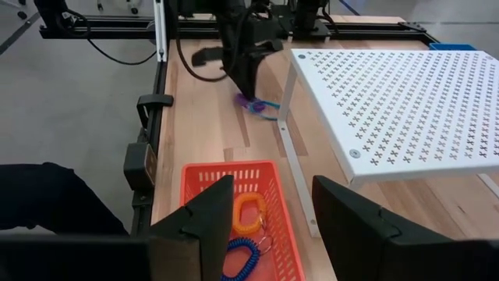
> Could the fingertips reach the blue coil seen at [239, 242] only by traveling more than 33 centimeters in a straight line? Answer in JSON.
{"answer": false}
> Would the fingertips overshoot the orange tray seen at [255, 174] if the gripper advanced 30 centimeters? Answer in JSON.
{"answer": true}
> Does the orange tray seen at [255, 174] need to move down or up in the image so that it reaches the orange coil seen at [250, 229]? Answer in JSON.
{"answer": "down"}
